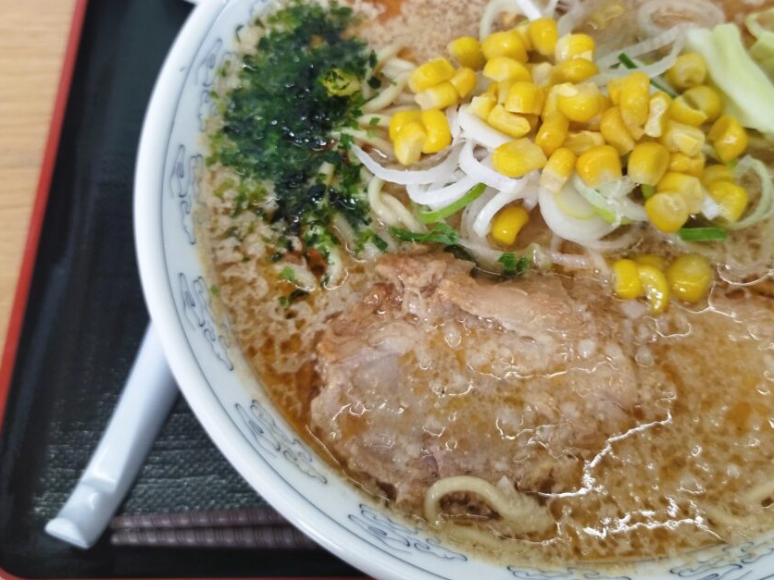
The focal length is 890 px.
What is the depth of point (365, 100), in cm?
24.3
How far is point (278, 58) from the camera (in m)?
0.240
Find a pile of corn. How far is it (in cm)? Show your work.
Position in the image: (581, 122)
Edge pixels: (411, 83), (734, 157)
Apparent size = √((734 − 411)² + (157 − 83)²) = 331 px
True size ≈ 8.2 cm
Distance from the camera = focal length × true size / apparent size = 890 × 8.2 / 331 = 22.0 cm
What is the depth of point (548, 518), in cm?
19.6
